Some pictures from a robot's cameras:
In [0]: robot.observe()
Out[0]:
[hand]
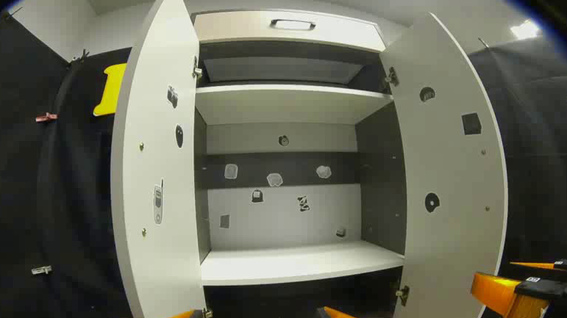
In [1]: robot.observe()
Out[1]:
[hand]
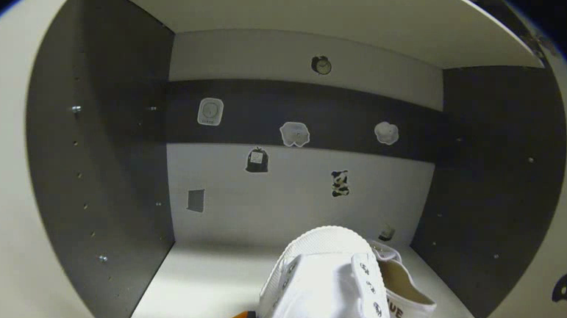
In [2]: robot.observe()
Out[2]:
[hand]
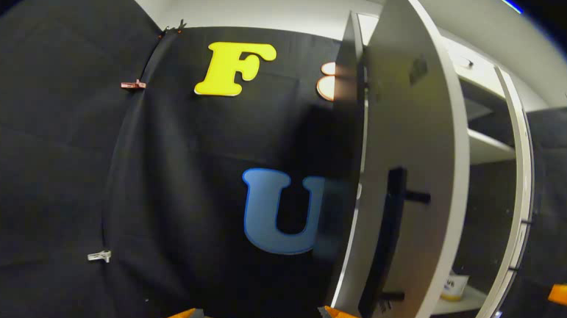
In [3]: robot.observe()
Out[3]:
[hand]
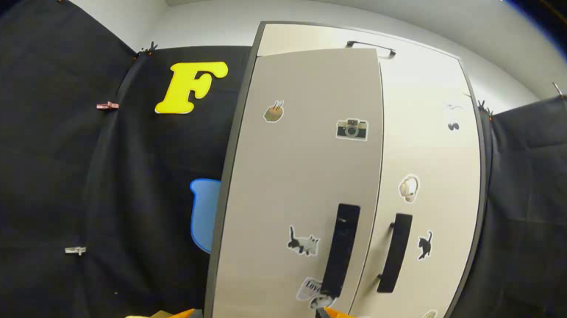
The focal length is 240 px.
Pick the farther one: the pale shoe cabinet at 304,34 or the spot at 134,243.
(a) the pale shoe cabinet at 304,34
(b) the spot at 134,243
b
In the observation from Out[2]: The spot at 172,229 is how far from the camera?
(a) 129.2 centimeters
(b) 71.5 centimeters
b
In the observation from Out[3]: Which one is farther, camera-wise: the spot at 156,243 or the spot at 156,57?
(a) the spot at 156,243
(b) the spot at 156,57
b
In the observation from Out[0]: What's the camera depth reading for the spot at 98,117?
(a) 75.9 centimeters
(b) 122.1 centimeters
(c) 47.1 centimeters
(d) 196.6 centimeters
a
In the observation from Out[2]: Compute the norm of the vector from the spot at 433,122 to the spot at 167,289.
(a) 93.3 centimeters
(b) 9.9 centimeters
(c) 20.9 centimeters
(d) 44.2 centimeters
a
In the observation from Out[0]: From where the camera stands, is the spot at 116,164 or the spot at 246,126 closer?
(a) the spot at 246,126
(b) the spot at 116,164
b
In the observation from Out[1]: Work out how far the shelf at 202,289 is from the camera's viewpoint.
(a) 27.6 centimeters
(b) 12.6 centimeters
a
